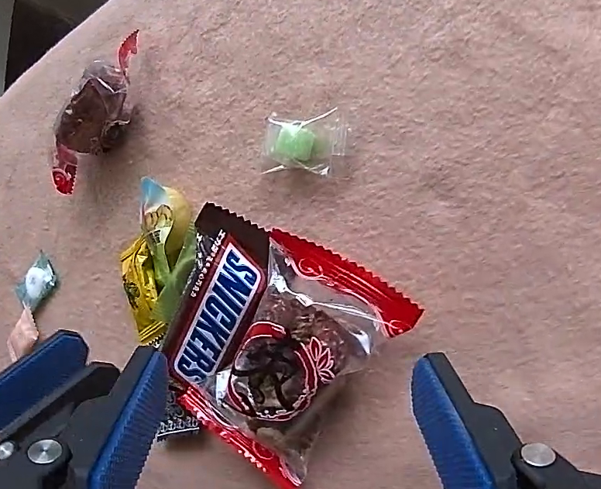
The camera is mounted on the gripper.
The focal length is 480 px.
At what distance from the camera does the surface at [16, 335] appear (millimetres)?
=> 262 millimetres
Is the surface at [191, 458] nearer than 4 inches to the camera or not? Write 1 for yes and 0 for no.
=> 0
